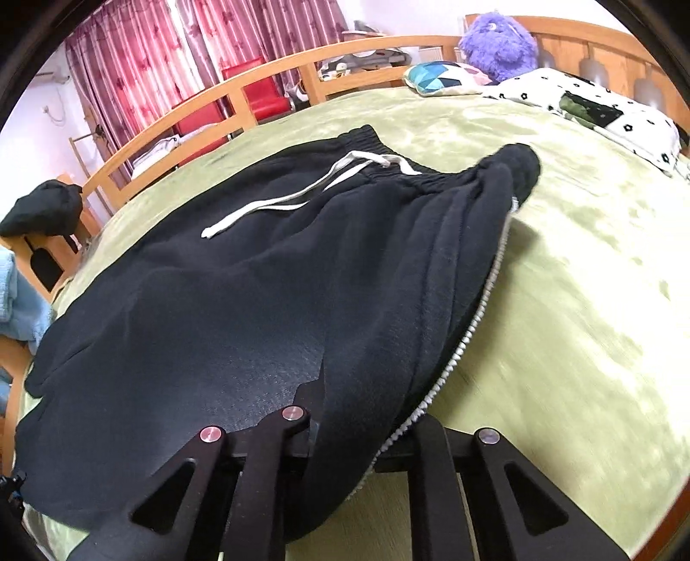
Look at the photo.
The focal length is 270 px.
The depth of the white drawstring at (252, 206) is 28cm.
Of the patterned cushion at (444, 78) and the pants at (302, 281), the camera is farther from the patterned cushion.
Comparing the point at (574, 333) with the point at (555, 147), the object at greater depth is the point at (555, 147).
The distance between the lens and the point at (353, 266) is 16cm.
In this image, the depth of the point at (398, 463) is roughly 7cm.
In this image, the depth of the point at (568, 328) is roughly 12cm.
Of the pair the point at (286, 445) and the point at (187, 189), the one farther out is the point at (187, 189).
